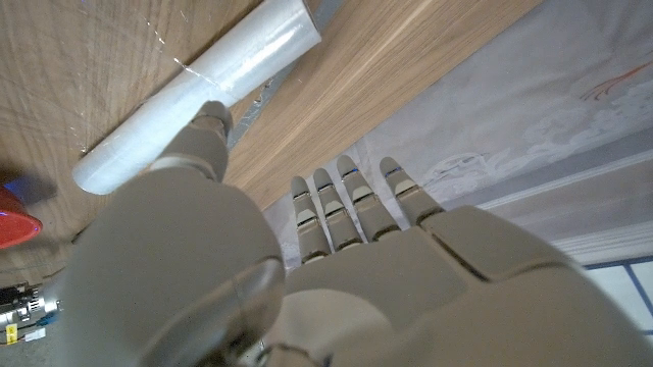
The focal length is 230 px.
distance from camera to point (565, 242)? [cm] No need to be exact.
approx. 28 cm

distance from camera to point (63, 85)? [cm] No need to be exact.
approx. 19 cm

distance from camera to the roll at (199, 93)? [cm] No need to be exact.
approx. 20 cm

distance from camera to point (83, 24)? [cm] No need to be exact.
approx. 16 cm

